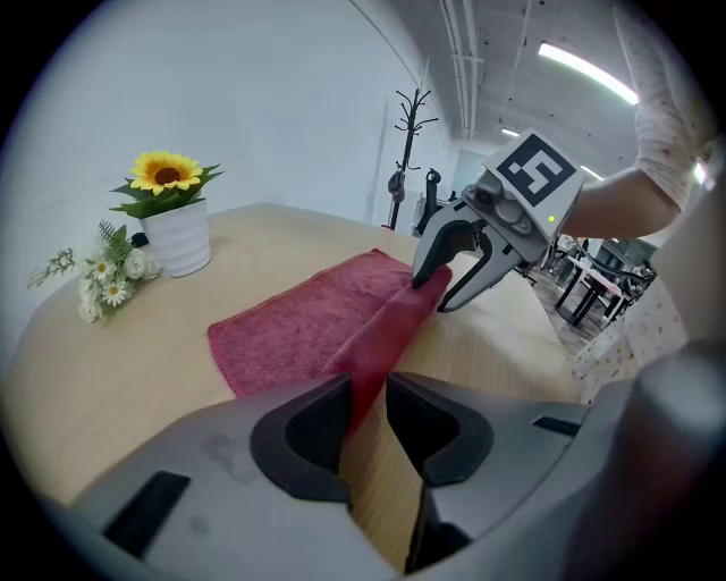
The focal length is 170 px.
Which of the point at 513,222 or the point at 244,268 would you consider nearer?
the point at 513,222

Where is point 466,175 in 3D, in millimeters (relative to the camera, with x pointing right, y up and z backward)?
(2804, 3180, -3832)

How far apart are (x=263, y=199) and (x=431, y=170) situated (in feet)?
6.458

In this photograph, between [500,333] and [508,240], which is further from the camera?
[500,333]

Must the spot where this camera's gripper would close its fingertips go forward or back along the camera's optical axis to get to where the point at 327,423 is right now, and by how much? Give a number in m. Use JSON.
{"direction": "back", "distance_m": 0.041}

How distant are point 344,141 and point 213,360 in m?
1.275

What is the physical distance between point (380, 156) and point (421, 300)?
1613mm

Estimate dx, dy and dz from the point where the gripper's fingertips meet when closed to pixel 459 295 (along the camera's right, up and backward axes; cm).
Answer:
(8.8, 4.7, -5.2)

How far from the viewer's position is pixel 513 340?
6.51 inches

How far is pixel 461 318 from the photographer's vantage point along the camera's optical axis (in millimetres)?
191

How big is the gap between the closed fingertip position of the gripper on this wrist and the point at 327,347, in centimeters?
4.9

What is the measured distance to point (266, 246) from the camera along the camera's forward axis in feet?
0.942

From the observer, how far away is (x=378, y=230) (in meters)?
0.441

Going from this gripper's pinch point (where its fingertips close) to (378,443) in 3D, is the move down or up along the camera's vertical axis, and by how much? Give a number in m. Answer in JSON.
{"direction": "down", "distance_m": 0.042}

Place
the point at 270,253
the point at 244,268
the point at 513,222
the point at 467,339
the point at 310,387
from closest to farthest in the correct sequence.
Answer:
the point at 310,387 < the point at 513,222 < the point at 467,339 < the point at 244,268 < the point at 270,253

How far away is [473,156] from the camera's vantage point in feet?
11.514

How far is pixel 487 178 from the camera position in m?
0.123

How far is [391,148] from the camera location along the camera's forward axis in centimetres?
135.9

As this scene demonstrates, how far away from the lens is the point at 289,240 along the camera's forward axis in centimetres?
32.3

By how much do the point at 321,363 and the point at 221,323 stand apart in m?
0.108

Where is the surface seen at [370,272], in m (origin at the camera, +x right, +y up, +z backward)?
(0.007, 0.024, -0.245)

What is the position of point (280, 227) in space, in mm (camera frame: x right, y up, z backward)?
(-207, 152, -381)

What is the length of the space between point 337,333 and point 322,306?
0.127 ft

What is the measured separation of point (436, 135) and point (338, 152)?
8.467 ft

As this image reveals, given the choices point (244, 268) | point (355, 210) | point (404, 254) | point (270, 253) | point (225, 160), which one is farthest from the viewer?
point (355, 210)

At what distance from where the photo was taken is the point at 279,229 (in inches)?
14.51

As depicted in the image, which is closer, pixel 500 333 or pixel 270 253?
pixel 500 333
